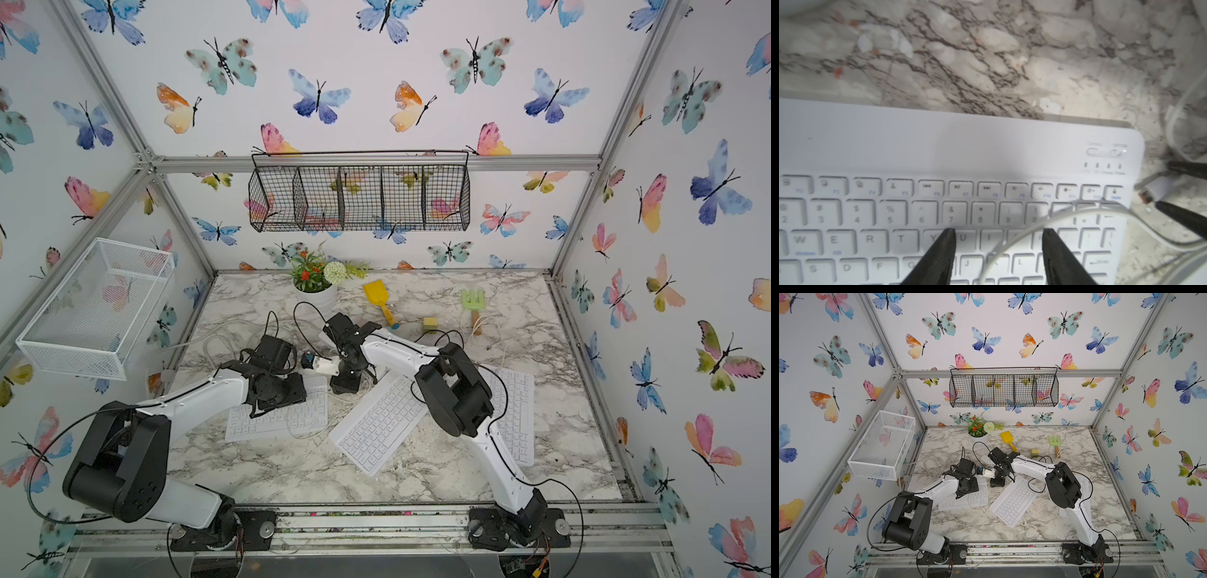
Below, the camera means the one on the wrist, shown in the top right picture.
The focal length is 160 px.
Up/down (gripper camera) from the tool axis to the white wireless keyboard near column 939, row 151 - up
the plug near column 1159, row 190 relative offset (hand frame) - right 11.9 centimetres, then up 0.5 centimetres, then forward 3.0 centimetres
approach-axis distance from fingertips to the white wireless keyboard near column 939, row 151 - 1.9 centimetres
the white wireless keyboard near column 939, row 151 lateral position vs fingertips - left 3.3 centimetres
